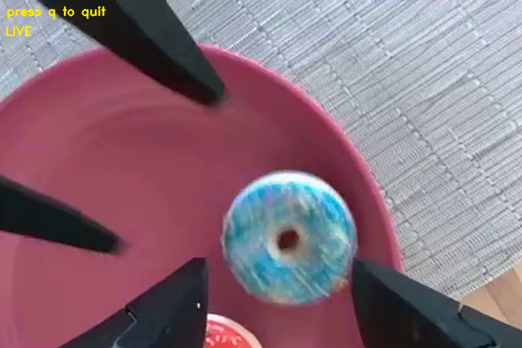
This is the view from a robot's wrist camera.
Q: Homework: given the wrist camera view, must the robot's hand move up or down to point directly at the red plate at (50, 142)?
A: up
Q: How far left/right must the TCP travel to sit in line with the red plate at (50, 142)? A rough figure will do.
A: 10cm to the left
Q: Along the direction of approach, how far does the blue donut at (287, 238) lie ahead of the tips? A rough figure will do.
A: 3cm
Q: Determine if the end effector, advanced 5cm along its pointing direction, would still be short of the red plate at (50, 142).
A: yes
